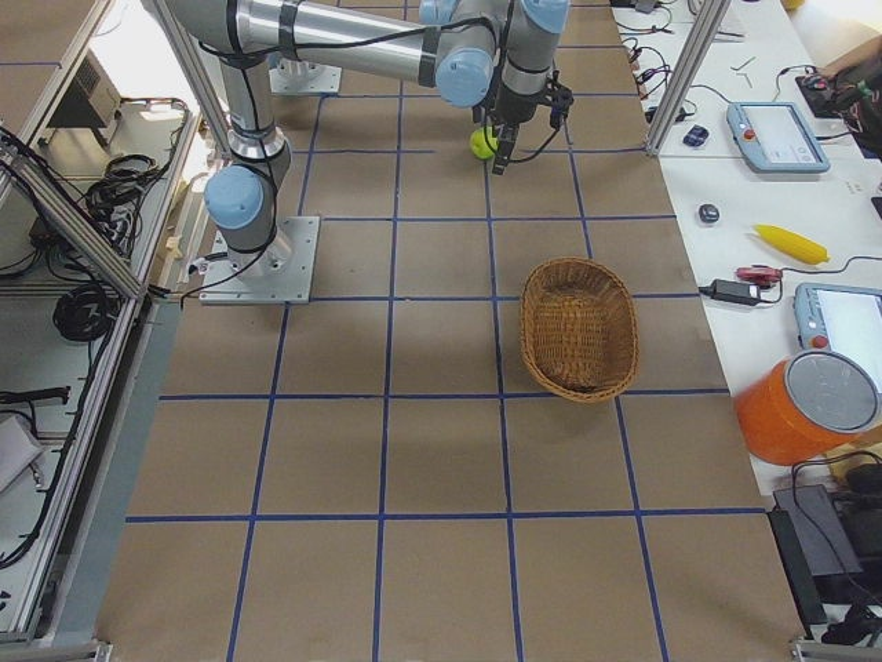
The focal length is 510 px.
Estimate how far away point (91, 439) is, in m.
1.716
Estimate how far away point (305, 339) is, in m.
1.132
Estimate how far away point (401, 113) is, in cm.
149.8
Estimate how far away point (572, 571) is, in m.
0.898
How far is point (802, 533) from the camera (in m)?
0.926
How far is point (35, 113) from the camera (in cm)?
148.5
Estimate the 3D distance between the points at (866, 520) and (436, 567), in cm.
76.9
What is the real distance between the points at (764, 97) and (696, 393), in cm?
117.1
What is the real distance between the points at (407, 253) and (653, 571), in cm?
84.2
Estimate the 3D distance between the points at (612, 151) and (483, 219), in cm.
44.5
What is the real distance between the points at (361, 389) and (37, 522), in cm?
126.6
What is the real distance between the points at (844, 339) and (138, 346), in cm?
230.7
